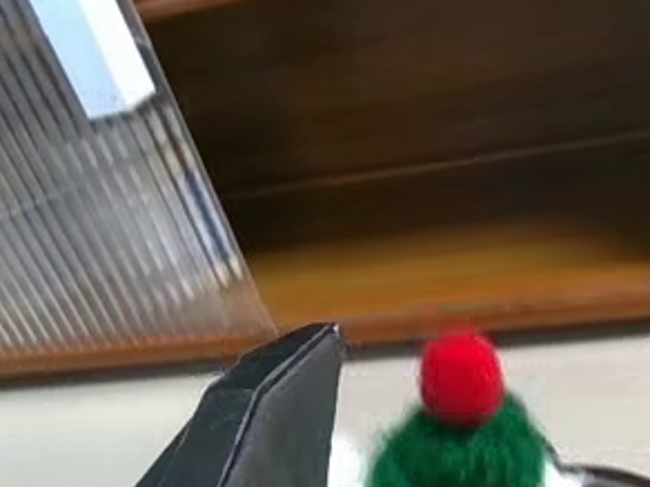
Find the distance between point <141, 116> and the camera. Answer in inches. 14.0 inches
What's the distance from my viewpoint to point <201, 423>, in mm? 85 millimetres
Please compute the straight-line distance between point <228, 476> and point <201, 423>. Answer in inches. 0.4 inches
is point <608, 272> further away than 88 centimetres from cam No
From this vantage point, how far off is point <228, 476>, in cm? 7.7 centimetres
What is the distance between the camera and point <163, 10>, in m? 0.330 metres
